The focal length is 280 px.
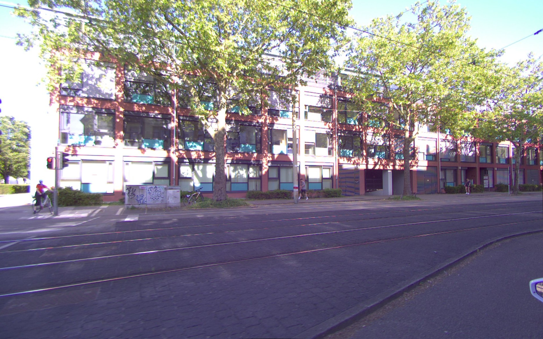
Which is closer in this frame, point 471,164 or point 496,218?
point 496,218

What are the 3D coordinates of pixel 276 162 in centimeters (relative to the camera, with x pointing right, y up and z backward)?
(24, 80, -2493)

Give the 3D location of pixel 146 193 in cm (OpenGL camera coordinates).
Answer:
(-760, -129, -1668)

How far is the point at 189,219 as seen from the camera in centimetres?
970

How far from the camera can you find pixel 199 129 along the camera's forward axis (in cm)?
2678

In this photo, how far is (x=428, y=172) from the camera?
109 ft

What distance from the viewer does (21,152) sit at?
4032 cm

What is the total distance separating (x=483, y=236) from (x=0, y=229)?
1349 cm

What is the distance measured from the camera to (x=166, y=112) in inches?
837

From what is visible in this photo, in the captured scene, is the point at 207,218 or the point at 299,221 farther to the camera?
the point at 207,218

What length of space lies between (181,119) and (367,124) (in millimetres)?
18604

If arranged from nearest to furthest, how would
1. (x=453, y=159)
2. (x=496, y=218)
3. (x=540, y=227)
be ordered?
(x=540, y=227), (x=496, y=218), (x=453, y=159)

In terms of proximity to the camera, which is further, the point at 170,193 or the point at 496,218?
the point at 170,193

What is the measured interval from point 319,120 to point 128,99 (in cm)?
1634

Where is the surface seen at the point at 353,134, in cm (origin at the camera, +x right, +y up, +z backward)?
(873, 386, -3038)

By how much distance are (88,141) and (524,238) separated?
2295cm

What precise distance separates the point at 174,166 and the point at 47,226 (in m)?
12.5

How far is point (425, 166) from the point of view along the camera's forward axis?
3292cm

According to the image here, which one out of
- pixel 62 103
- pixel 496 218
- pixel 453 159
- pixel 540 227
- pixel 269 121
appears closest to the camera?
pixel 540 227

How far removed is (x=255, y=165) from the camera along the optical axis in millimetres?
24590

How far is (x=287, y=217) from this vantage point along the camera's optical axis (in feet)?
32.6

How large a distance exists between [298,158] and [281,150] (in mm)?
1822

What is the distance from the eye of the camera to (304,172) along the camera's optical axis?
26645 millimetres
